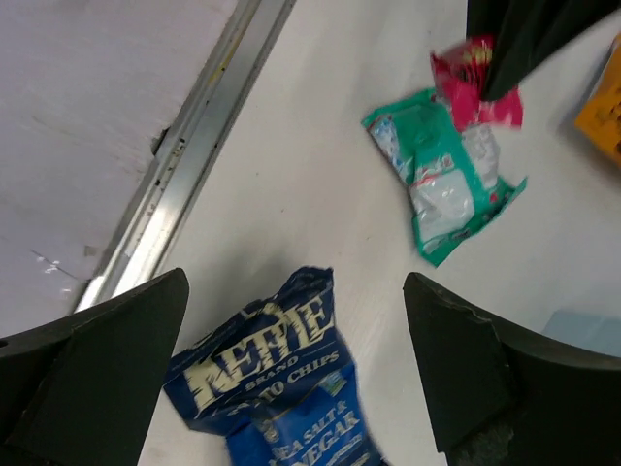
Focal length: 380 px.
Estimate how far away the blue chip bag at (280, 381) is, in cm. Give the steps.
Physical span ≈ 14.4 cm
Endpoints: (175, 410), (354, 362)
Span in the image = √((354 - 175)² + (410 - 362)²) = 185 px
Distance from the camera = focal length × physical span / span in the image = 380 × 14.4 / 185 = 29.6 cm
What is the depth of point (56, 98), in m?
0.287
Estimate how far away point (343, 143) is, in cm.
35.9
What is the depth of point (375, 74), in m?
0.374
